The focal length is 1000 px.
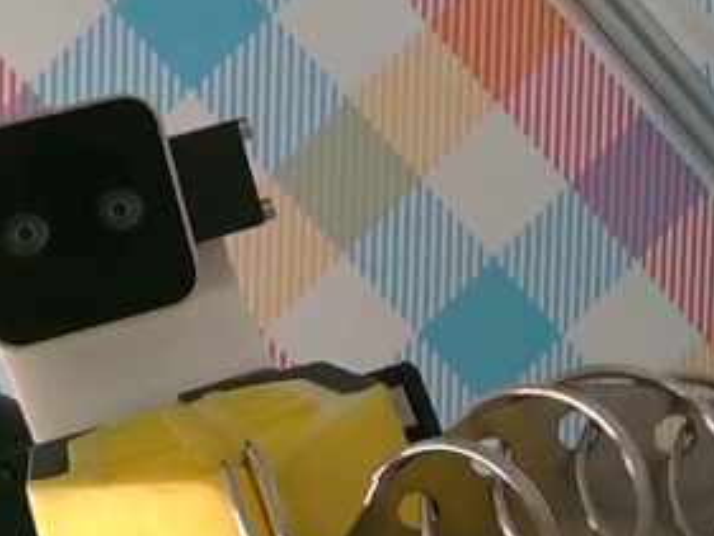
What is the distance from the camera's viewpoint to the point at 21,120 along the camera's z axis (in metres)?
0.179

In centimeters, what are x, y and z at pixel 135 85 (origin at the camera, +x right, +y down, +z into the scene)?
(-16.9, -14.0, 75.3)

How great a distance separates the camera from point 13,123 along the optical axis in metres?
0.178

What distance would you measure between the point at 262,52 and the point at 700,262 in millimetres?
403

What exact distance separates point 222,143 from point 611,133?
2.239 feet

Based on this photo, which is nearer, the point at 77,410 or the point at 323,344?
the point at 77,410

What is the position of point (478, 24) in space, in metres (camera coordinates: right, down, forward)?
(0.096, -0.194, 0.809)

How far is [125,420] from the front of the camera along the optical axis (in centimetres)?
15.8

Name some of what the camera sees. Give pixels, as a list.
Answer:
- keyring (275,534)

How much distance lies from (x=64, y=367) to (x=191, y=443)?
2.64 inches

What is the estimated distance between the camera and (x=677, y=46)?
0.813m

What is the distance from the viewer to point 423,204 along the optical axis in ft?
2.643

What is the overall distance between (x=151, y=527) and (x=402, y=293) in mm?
697

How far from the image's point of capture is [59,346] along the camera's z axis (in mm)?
184

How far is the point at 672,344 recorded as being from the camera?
85.8cm

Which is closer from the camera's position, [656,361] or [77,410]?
[77,410]

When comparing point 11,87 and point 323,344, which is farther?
point 323,344

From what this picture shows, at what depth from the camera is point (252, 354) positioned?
19.6 cm
